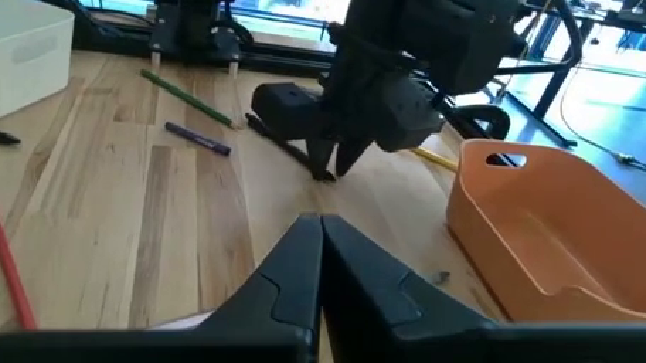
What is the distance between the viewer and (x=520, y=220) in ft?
1.630

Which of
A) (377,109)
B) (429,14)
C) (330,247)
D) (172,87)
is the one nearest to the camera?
(330,247)

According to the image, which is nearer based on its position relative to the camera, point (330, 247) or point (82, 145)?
point (330, 247)

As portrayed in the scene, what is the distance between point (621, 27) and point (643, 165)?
35.98 inches

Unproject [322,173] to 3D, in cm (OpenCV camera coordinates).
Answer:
(-0.2, -0.8, 47.0)

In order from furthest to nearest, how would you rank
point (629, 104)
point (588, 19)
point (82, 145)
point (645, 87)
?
point (645, 87)
point (629, 104)
point (588, 19)
point (82, 145)

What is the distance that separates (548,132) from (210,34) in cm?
304.9

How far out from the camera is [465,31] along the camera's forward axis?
0.331 meters

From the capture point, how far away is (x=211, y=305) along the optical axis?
1.029 feet

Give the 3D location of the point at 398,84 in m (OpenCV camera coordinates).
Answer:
(0.064, -0.084, 0.397)

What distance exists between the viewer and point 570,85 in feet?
13.627

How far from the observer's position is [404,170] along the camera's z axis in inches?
20.95

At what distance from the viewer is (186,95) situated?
538 millimetres

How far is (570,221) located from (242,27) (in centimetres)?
49.4

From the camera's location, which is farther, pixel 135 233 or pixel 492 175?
pixel 492 175

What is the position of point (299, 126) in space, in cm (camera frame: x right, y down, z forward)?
(-2.2, -5.0, 42.1)

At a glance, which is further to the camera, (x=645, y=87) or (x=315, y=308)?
(x=645, y=87)

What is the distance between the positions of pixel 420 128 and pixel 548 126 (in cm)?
322.9

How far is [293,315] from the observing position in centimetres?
6.2

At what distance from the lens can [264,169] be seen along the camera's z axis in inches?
18.23

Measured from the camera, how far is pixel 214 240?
1.193 ft

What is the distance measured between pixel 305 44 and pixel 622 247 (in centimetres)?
54.2

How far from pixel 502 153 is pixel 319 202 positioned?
190mm
